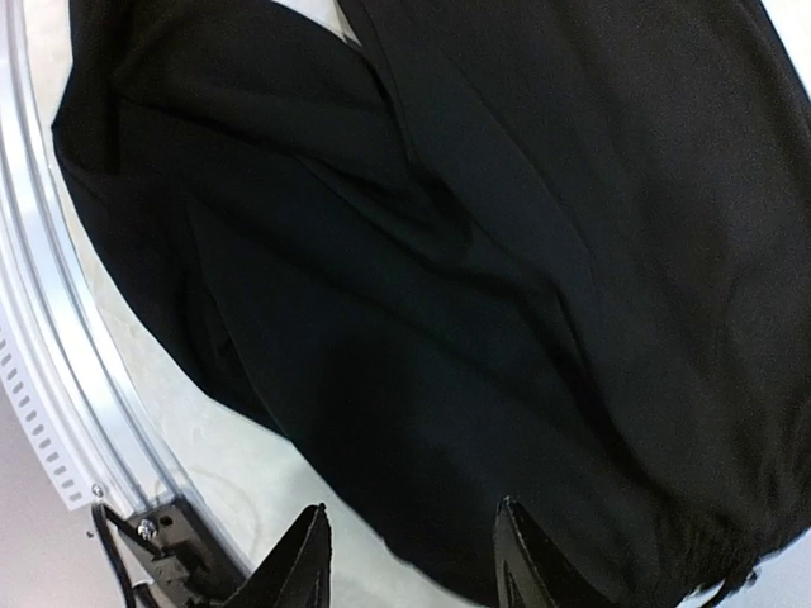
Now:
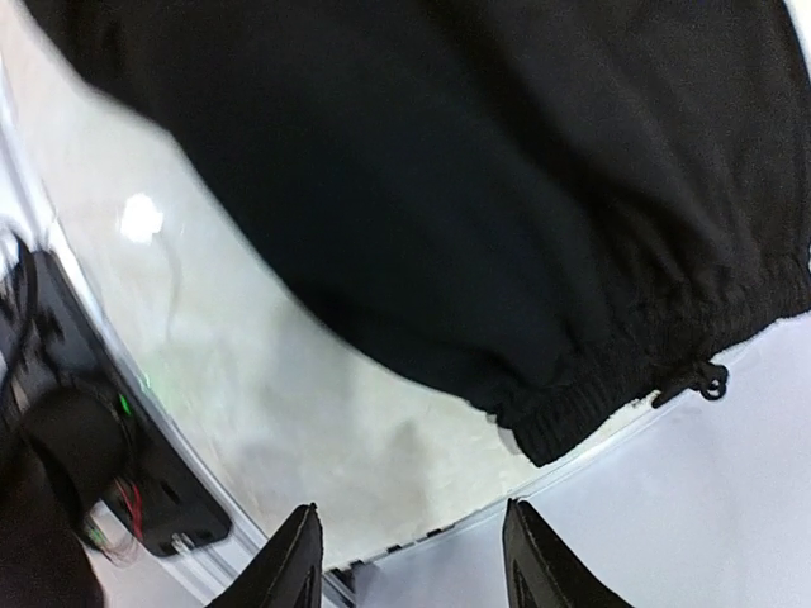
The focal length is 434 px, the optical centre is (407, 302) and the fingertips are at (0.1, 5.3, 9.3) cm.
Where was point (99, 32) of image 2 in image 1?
[214, 345]
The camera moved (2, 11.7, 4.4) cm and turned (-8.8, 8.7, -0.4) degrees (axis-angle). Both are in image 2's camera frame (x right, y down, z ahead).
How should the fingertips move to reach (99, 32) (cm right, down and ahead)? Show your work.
In image 1: (214, 345)
Lens distortion: too large to triangulate
Depth ≈ 13.6 cm
Right of the camera ≈ -14.1 cm
Down from the camera ≈ -12.4 cm
From the fingertips = (right, down, depth) - fingertips = (-14.1, -12.4, 13.6) - (0.1, 5.3, 9.3) = (-14.2, -17.7, 4.3) cm
Between the fingers? no
